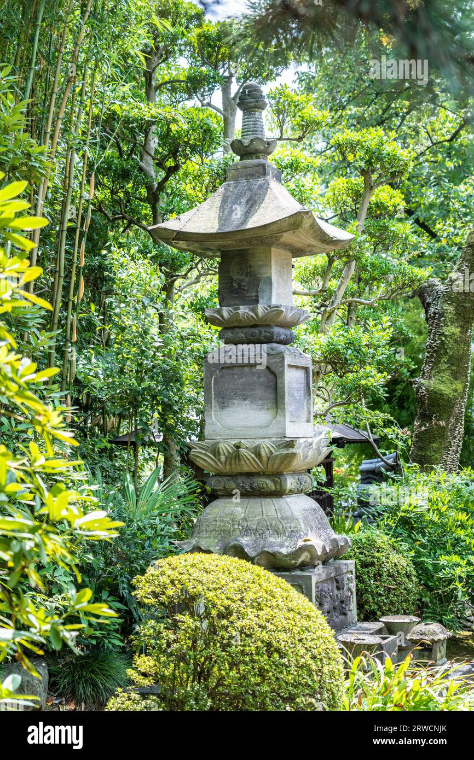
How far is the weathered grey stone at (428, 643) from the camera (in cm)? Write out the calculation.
Endpoints: (406, 636), (450, 636)
True span ≈ 28.2 cm
Span in the image = 450 − 406 = 44 px
Focal length ≈ 730 px
Distance = focal length × true span / span in the image = 730 × 28.2 / 44 = 467.9 cm
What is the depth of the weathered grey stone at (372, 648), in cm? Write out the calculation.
Endpoints: (337, 643), (398, 648)
True span ≈ 34.9 cm
Span in the image = √((398 − 337)² + (648 − 643)²) = 61 px
Distance = focal length × true span / span in the image = 730 × 34.9 / 61 = 417.7 cm
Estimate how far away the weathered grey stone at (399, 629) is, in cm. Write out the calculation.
Endpoints: (379, 618), (406, 638)
True span ≈ 21.8 cm
Span in the image = √((406 − 379)² + (638 − 618)²) = 34 px
Distance = focal length × true span / span in the image = 730 × 21.8 / 34 = 468.1 cm
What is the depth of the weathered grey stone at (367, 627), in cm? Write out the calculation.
Endpoints: (343, 630), (386, 630)
True span ≈ 27.9 cm
Span in the image = 386 − 343 = 43 px
Distance = focal length × true span / span in the image = 730 × 27.9 / 43 = 473.7 cm
